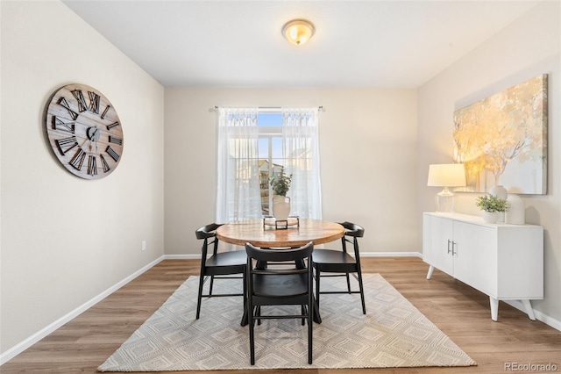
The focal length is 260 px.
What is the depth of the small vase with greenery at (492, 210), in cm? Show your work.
Endpoints: (476, 205), (507, 205)
Real span ≈ 28.6 cm
Span in the image = 507 - 476 = 31 px
Distance = focal length * real span / span in the image = 260 * 28.6 / 31 = 239.9 cm
